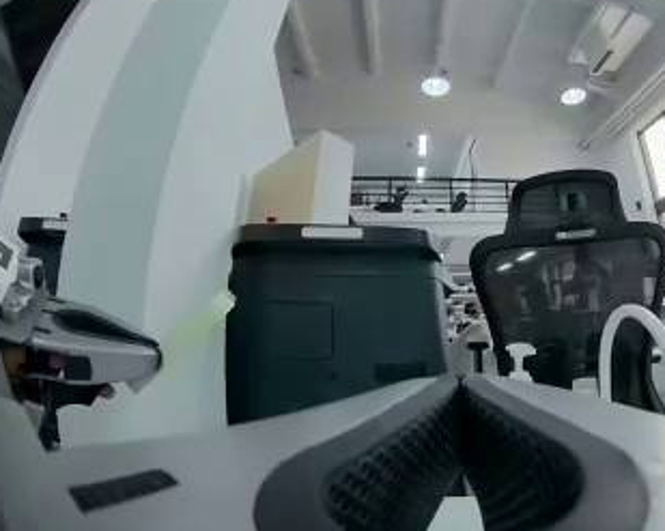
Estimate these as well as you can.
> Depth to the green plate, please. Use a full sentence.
There isn't a green plate in this view.
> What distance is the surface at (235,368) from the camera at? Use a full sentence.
The distance from the camera to the surface at (235,368) is 79.1 cm.
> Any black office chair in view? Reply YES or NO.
YES
